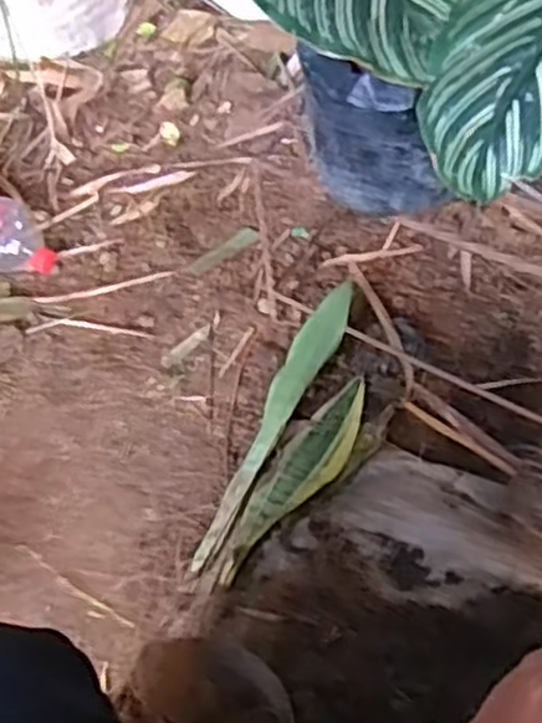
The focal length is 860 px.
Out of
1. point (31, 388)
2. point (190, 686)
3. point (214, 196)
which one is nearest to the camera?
point (190, 686)

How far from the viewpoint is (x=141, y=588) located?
0.850 metres

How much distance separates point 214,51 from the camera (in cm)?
130.4

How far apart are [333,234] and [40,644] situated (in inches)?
30.30

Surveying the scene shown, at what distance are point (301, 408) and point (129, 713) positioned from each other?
1.259ft

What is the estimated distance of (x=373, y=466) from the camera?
0.897 m

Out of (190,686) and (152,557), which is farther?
(152,557)

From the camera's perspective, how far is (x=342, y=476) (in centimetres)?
89.3

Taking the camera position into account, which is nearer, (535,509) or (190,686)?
(190,686)

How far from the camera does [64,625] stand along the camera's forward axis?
844 millimetres

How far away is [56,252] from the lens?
1.129m

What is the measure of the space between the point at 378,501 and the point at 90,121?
720 millimetres

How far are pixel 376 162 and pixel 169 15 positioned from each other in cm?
83.6

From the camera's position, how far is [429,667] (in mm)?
777

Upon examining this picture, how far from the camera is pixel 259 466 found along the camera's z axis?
89.2 cm

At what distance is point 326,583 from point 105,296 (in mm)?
464

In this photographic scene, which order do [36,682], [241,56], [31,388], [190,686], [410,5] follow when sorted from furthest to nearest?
[241,56]
[31,388]
[190,686]
[410,5]
[36,682]

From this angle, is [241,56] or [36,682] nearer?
[36,682]

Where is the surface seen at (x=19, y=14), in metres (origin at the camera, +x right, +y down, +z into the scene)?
(-0.358, -0.494, 1.204)

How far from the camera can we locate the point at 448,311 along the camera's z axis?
1020 millimetres

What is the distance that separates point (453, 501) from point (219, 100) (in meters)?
0.685

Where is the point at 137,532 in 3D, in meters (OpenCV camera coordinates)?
(-0.139, 0.178, 0.894)

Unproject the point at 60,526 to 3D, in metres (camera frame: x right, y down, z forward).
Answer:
(-0.225, 0.175, 0.914)
